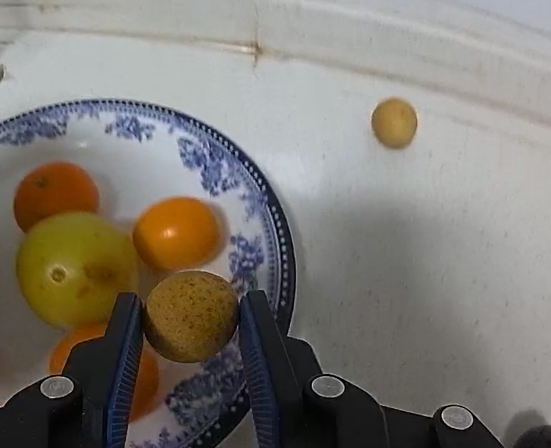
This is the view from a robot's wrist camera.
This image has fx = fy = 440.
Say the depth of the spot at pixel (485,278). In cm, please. It's roughly 20.7 cm from the lens.
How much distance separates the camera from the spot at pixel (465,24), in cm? About 25.7 cm from the camera.
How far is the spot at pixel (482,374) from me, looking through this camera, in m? It's roughly 0.178 m from the lens.
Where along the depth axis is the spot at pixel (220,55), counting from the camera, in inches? It's about 11.5 in away.
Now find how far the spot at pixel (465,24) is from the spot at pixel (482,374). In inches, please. They're about 8.5 in apart.
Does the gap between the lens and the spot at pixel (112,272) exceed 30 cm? No
